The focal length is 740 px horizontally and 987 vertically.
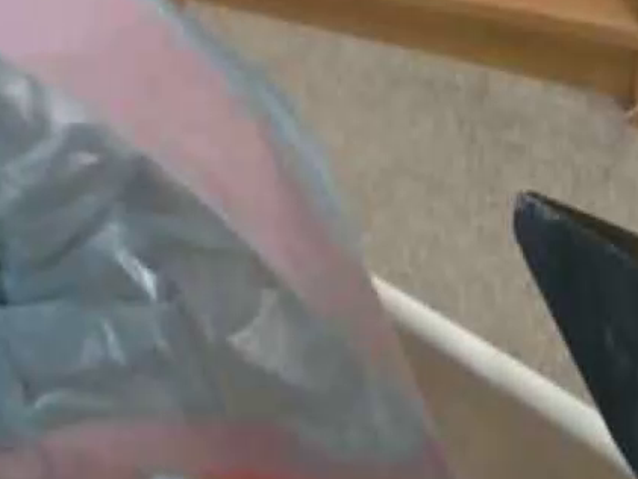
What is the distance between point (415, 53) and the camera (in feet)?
1.94

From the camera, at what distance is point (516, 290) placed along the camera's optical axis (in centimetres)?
51.1

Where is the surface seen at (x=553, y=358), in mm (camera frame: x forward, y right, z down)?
(492, 138, 53)

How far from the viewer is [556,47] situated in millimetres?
548

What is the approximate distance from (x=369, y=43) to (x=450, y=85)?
0.07 metres

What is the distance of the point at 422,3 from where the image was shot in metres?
0.54

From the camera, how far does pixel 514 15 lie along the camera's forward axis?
0.52m

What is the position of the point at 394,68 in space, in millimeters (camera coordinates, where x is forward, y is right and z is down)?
(590, 56, -100)

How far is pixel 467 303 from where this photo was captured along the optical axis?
1.690 feet

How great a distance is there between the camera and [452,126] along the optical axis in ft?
1.85

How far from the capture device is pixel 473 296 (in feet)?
1.69

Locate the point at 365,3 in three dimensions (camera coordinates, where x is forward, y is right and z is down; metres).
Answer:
(0.591, 0.035, -0.140)

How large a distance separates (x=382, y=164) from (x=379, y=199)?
22 millimetres

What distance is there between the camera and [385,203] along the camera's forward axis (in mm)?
552
